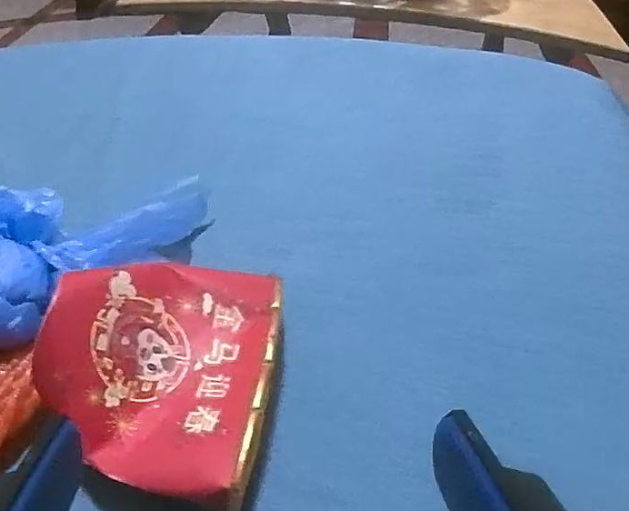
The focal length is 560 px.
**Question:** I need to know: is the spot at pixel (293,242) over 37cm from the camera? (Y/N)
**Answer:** N

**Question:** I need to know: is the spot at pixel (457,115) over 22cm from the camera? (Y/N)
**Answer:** Y

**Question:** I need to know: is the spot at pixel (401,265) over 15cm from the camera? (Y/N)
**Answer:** Y

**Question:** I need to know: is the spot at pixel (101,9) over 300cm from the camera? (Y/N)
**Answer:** N

